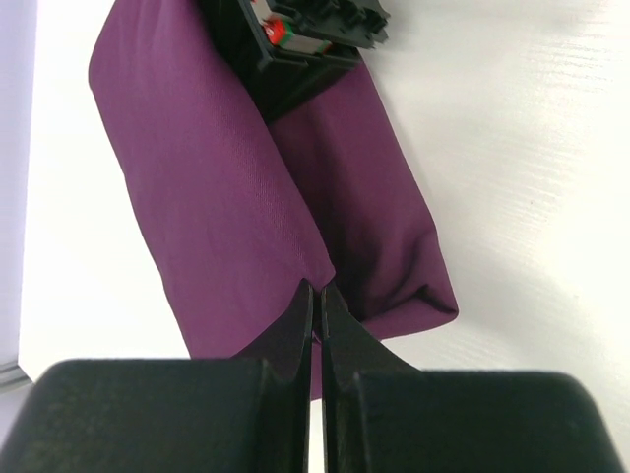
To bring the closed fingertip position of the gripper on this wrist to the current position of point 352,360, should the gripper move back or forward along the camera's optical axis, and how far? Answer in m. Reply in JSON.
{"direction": "back", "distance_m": 0.071}

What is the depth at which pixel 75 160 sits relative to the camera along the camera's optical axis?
0.422 metres

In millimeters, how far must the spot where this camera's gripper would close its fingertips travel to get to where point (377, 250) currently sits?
72

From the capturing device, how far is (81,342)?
1.509ft

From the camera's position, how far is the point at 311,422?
0.244ft

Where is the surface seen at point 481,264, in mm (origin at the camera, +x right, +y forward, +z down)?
(88, 211, 14)

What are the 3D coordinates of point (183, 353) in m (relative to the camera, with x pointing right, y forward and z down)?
(-0.129, 0.358, 0.107)

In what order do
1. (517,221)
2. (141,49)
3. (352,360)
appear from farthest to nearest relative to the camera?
(141,49)
(517,221)
(352,360)

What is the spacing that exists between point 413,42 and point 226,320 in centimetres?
18.6

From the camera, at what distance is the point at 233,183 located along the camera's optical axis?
0.169 metres

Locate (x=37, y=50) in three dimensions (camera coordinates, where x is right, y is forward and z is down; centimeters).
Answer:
(-32.9, 44.0, -21.9)

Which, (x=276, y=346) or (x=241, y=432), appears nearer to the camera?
(x=241, y=432)

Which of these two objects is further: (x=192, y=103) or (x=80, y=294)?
(x=80, y=294)

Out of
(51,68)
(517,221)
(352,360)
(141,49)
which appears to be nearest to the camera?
(352,360)

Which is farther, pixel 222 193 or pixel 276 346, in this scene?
pixel 222 193

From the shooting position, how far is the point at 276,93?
18.9 centimetres

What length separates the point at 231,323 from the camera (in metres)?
0.199

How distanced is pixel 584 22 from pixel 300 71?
0.439 feet

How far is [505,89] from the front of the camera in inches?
7.70

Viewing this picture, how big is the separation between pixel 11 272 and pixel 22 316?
67 millimetres

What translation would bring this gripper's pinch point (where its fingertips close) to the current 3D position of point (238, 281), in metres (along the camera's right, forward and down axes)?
(-0.039, 0.036, 0.000)

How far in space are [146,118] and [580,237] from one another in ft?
0.812

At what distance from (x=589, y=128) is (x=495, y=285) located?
0.089 metres

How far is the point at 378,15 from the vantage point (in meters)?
0.175

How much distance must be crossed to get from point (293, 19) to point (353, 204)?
10.1cm

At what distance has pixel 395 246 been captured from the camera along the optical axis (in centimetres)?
20.9

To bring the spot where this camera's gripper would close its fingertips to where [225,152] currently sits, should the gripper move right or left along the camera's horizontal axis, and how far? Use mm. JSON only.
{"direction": "left", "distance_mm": 41}
